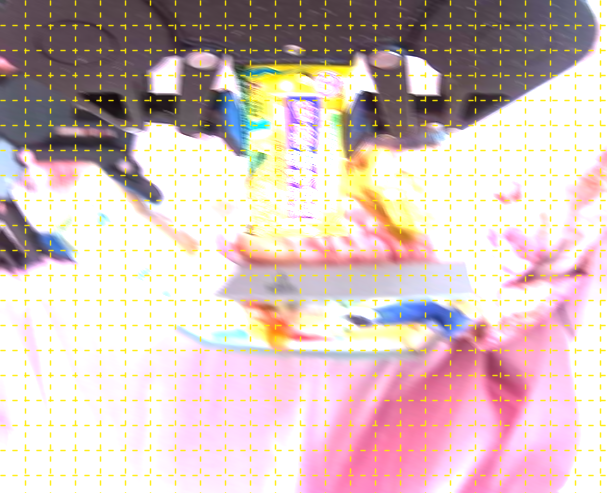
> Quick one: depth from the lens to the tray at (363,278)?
The camera is 9.8 inches from the tray at (363,278).
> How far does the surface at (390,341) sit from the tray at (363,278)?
~9.5 inches
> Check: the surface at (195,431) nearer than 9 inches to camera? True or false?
False
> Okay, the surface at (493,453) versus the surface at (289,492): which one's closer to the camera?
The surface at (493,453).
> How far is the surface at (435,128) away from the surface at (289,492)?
I get 19.0 inches.
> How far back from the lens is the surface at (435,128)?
Roughly 8.7 inches.
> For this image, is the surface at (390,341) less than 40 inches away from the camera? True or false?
True
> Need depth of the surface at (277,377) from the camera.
17.7 inches or so.
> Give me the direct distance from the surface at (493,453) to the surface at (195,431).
About 17.7 inches apart.
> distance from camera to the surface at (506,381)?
The surface at (506,381) sits about 13.2 inches away.
